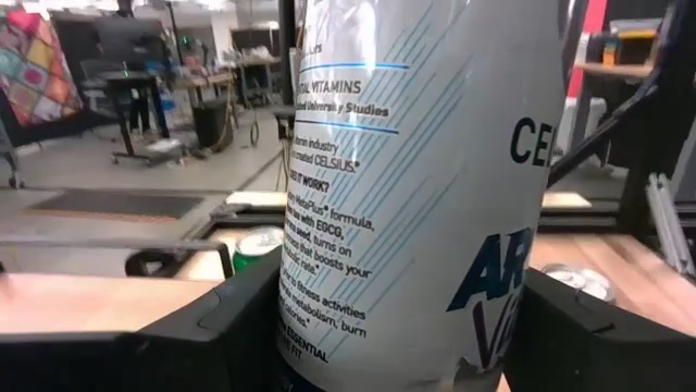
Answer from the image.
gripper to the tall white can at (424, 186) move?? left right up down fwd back Should be 3 mm to the right, 36 mm up and 38 mm back.
